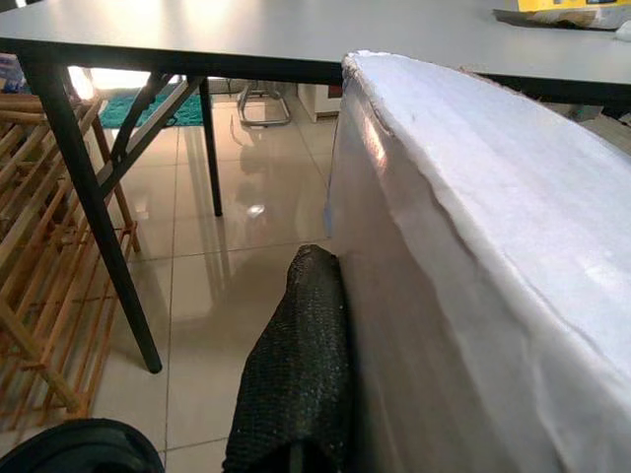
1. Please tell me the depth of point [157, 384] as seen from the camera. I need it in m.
About 0.809 m.
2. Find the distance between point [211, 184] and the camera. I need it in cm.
113.9 cm.
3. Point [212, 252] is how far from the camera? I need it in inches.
I'd say 42.7 in.
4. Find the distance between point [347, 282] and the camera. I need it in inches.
It's about 3.0 in away.
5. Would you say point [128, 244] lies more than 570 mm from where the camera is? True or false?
true
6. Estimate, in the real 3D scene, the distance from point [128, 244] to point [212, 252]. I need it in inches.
Roughly 8.3 in.
